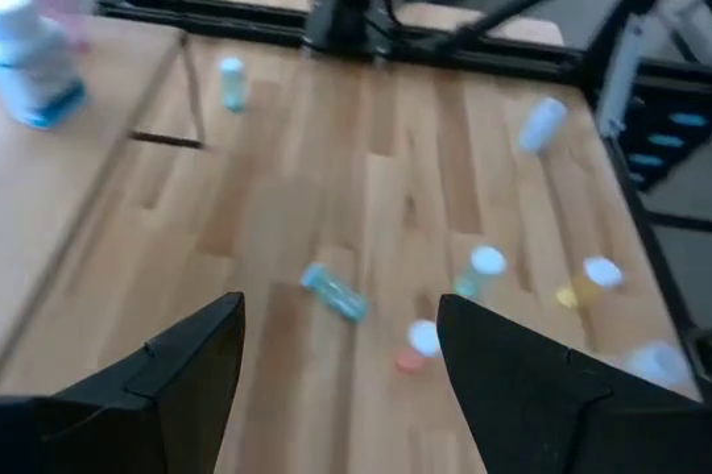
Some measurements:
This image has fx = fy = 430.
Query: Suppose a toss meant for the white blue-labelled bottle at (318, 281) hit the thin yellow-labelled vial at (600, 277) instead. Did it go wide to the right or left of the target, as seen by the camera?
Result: Right.
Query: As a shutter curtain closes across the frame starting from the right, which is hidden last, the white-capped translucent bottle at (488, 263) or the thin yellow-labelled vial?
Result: The white-capped translucent bottle.
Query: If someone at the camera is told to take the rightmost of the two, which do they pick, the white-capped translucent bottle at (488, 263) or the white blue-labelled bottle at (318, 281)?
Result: The white-capped translucent bottle.
